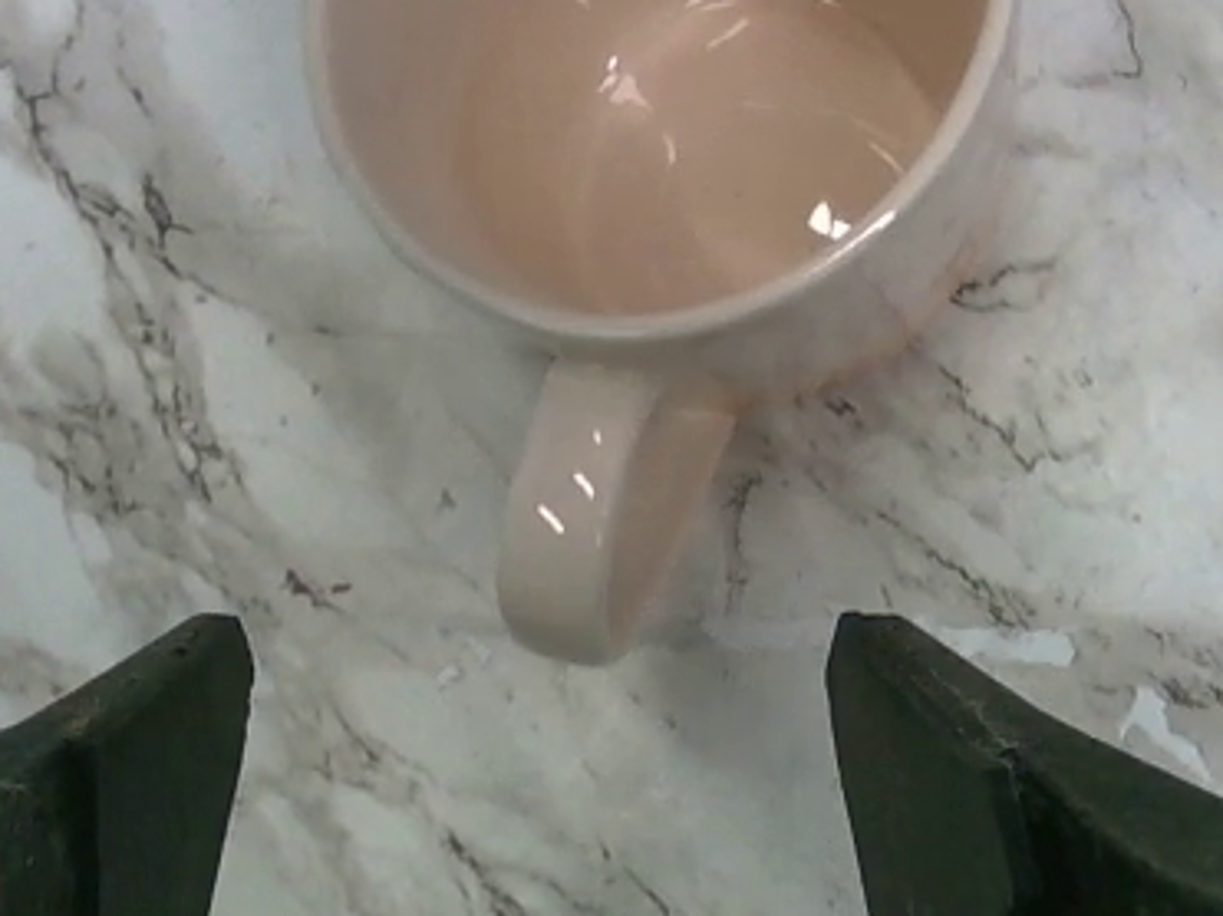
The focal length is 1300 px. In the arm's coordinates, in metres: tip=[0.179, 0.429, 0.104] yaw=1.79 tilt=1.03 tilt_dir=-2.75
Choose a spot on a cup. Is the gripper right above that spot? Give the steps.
Cup: at (660, 4)
Where the gripper would land: (585, 640)
Error right in the image ≈ -0.001 m
Error up in the image ≈ 0.116 m
Image right, in the arm's axes = (cos(yaw), sin(yaw)) = (cos(1.79), sin(1.79)) = (-0.217, 0.976)
Image up, in the arm's axes = (-sin(yaw), cos(yaw)) = (-0.976, -0.217)
Move = error right × image right + error up × image up = -0.001 × (-0.217, 0.976) + 0.116 × (-0.976, -0.217) = (-0.113, -0.026) m
Goal = tip + move = (0.179, 0.429) + (-0.113, -0.026) = (0.066, 0.403) m
Distance to move = √((-0.113)² + (-0.026)²) = 0.116 m
Lined up (within 0.02 m)? 0.116 ≥ 0.02, so no
